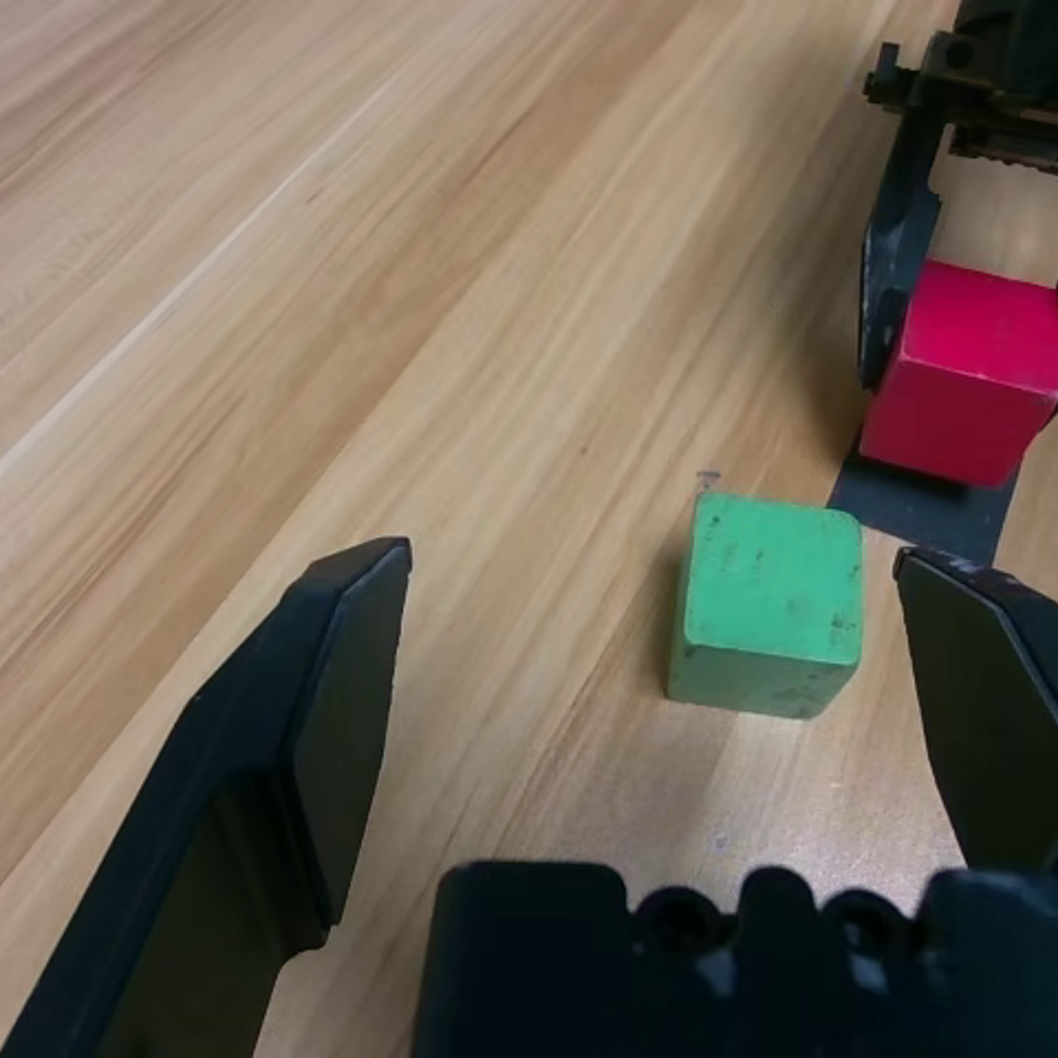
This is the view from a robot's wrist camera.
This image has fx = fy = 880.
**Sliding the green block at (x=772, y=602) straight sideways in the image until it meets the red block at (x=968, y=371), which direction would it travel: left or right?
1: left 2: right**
2

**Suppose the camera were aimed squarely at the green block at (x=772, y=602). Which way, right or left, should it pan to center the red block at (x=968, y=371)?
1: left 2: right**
2

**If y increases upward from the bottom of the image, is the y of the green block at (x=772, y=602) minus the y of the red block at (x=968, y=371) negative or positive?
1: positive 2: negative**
2

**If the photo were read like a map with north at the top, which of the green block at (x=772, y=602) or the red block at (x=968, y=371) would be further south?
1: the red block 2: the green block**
2

